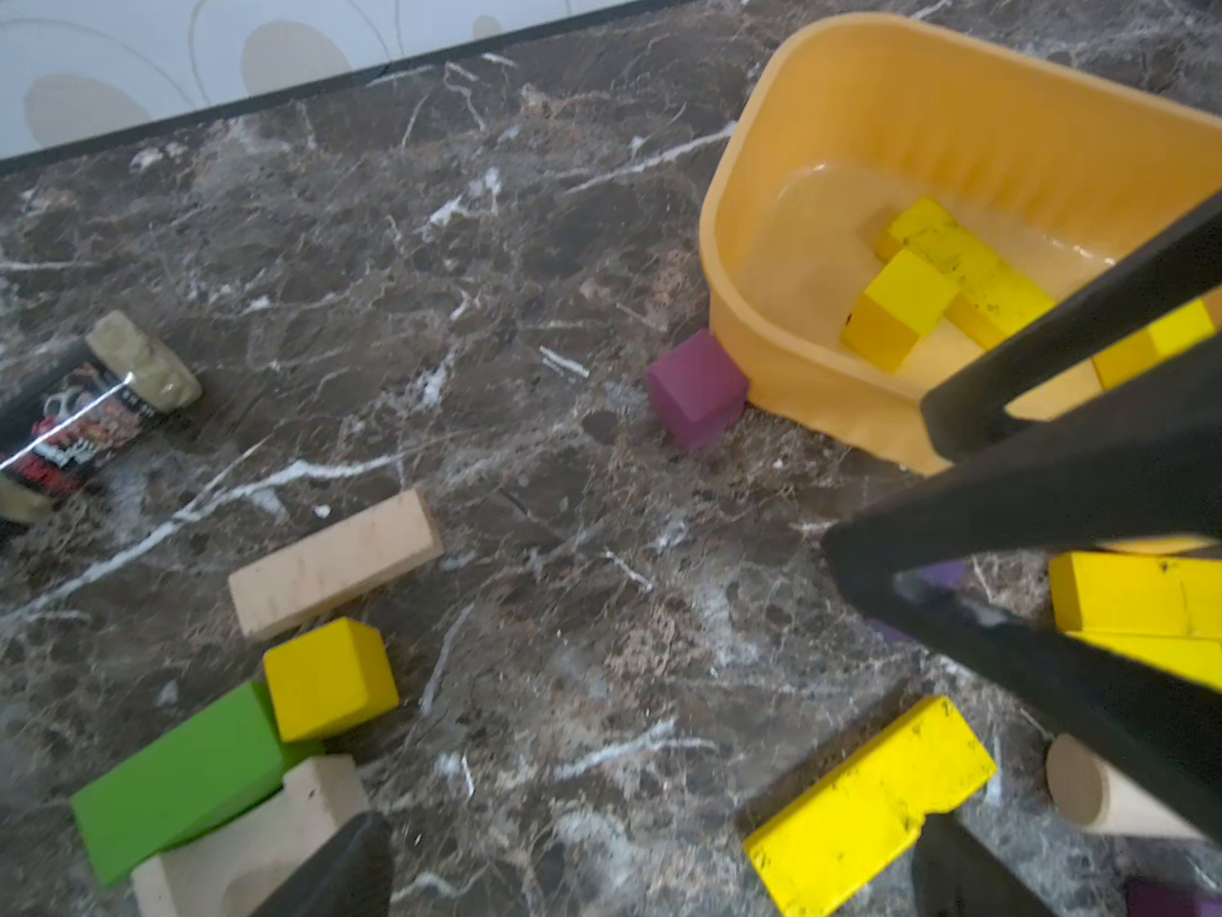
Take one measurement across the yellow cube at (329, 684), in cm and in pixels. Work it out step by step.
Physical span: about 3.3 cm
Edge pixels: (314, 630), (343, 730)
Span in the image = sqrt((343 - 314)^2 + (730 - 630)^2) = 104 px
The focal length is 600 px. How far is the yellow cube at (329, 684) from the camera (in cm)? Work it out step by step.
Distance from the camera = focal length * physical span / span in the image = 600 * 3.3 / 104 = 19.0 cm
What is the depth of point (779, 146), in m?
0.273
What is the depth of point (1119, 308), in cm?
10.1
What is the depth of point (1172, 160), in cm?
25.0
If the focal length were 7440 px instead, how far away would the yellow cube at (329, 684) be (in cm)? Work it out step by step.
Distance from the camera = focal length * physical span / span in the image = 7440 * 3.3 / 104 = 236.1 cm
